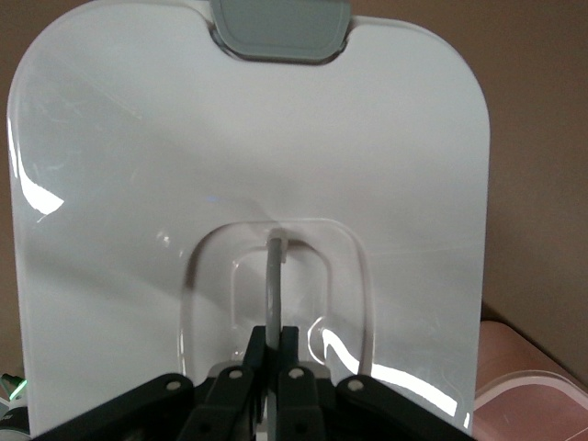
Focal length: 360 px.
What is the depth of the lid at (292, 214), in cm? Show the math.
Real size ≈ 22.4 cm
Edges: (14, 217), (485, 212)
Size in pixels = √((485 - 14)² + (217 - 212)²) = 471 px
Distance = focal length × real size / size in pixels = 360 × 22.4 / 471 = 17.1 cm
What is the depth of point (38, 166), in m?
0.154
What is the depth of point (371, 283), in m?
0.181
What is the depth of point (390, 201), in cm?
17.6
